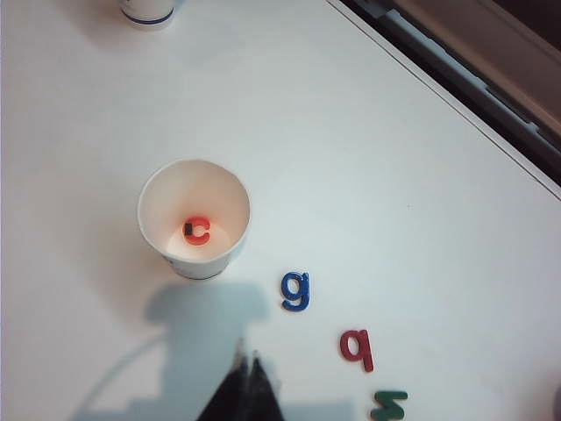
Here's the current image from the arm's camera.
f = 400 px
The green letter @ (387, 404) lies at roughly 29.9cm from the camera.
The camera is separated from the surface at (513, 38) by 46.0cm.
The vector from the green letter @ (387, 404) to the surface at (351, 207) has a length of 16.6cm.
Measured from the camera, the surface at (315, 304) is 32.8cm away.
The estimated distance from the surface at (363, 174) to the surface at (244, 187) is 16.5cm.
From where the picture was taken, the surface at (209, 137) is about 38.0cm away.
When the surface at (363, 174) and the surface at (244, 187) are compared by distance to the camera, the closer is the surface at (244, 187).
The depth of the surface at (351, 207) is 37.3cm.
